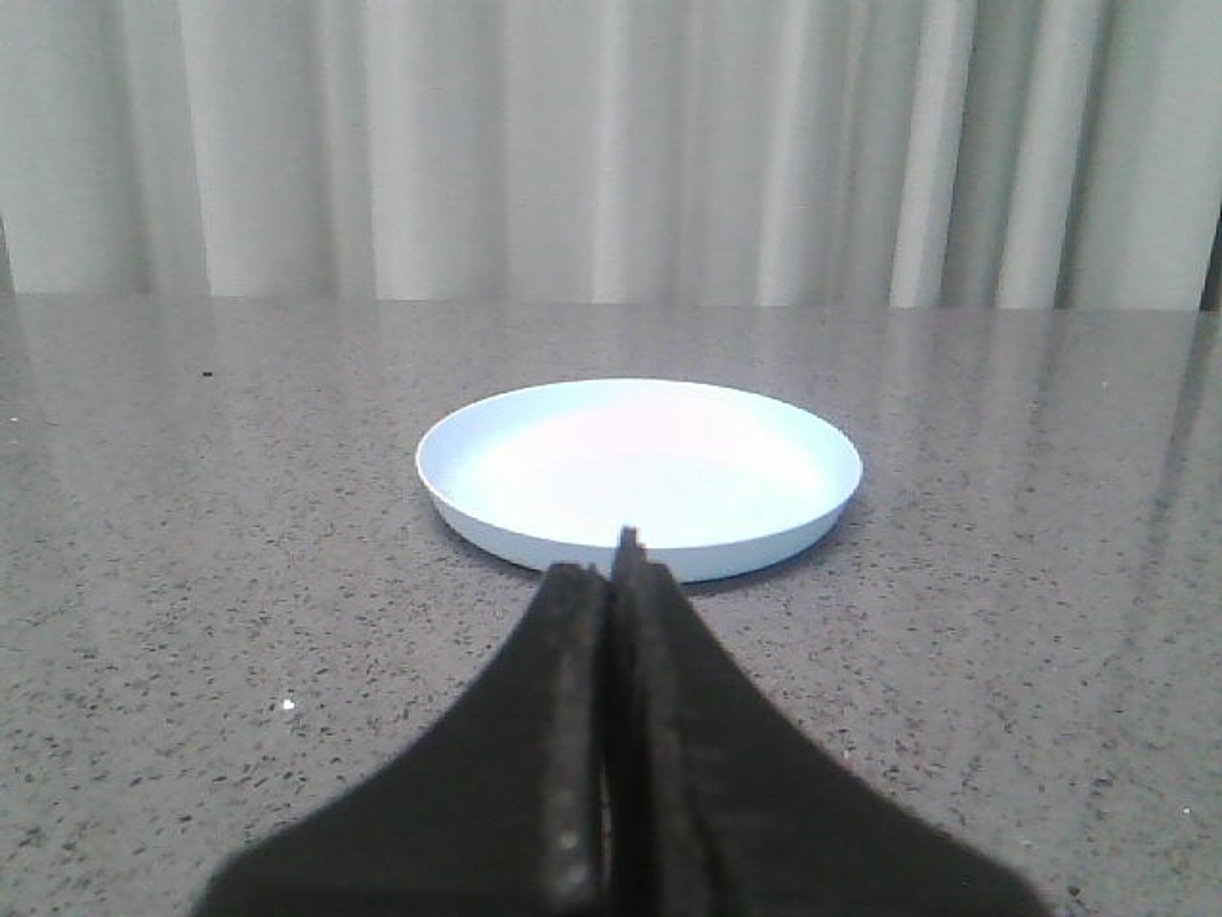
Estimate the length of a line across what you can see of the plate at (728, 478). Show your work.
Actual size ≈ 17.4 cm
Edge pixels: (416, 458), (850, 496)
Apparent size = √((850 - 416)² + (496 - 458)²) = 436 px
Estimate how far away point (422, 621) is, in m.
0.304
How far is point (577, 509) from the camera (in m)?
0.385
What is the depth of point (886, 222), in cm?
74.1
